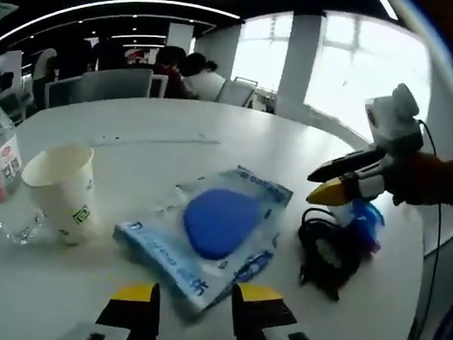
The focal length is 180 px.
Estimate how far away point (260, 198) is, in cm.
23.5
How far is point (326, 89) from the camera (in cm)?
163.0
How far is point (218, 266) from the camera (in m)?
0.155
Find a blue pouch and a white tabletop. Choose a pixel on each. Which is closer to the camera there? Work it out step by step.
Blue pouch: pixel (212, 240), depth ≈ 17.0 cm
White tabletop: pixel (153, 153), depth ≈ 30.5 cm
Compare the depths: 17.0 < 30.5
Closer to the camera: blue pouch
